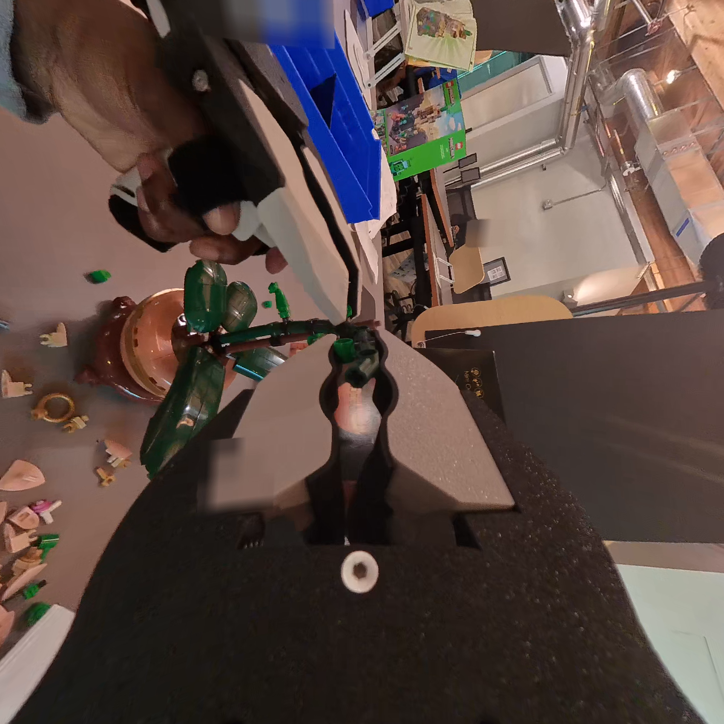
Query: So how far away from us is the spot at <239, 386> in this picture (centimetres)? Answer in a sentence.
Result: The depth of the spot at <239, 386> is 33.7 cm.
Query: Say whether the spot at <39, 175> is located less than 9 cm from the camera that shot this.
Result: No.
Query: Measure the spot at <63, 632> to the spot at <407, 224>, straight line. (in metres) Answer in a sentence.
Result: The estimated distance from the spot at <407, 224> to the spot at <63, 632> is 2.787 m.
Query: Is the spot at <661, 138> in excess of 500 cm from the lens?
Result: No.
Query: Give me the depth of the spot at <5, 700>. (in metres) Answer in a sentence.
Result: The depth of the spot at <5, 700> is 0.149 m.
